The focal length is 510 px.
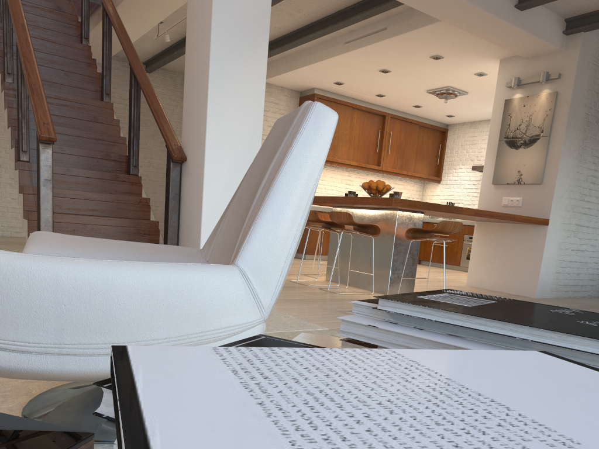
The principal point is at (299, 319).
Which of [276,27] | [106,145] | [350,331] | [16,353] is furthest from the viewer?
[276,27]

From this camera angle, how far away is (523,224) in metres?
6.10

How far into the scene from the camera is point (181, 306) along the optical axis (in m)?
1.24

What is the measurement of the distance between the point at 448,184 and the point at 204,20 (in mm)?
7777

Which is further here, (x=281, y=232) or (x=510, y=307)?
(x=281, y=232)

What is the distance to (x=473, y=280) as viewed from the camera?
6.71 metres

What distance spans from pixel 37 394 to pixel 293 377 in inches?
67.5

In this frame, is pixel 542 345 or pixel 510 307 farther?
pixel 510 307

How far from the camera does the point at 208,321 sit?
1.29m

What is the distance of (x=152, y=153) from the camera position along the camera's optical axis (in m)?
4.26

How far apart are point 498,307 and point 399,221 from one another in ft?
15.1

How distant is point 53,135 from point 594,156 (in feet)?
19.3

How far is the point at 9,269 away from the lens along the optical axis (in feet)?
3.47

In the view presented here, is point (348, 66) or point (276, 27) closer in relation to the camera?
point (276, 27)

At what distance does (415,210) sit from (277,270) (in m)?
3.88

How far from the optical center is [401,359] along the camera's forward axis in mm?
302

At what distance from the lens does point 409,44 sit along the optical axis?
6.06 m

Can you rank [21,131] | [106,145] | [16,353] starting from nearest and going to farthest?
[16,353], [21,131], [106,145]

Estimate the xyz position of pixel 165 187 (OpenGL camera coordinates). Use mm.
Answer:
(-1034, 1022, -3944)

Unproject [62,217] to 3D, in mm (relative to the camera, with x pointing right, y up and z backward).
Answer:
(-1817, 784, -3906)

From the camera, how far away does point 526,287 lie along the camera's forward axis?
6.10 m

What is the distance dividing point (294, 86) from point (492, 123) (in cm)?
349

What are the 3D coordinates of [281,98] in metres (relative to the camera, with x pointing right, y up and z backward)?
(-0.30, 3.70, -8.54)
